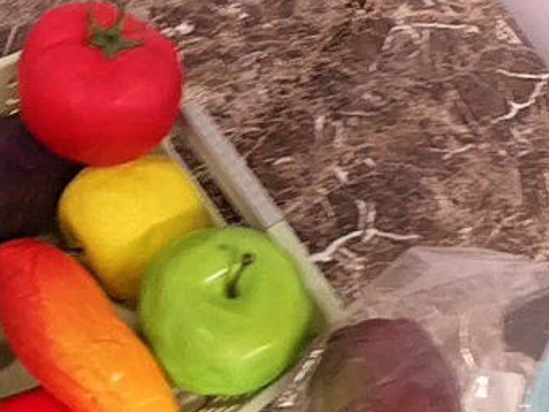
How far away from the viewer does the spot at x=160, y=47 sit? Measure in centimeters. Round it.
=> about 24 cm
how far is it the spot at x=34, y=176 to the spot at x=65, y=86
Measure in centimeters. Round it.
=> about 6 cm
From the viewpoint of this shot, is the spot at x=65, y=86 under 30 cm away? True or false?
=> true
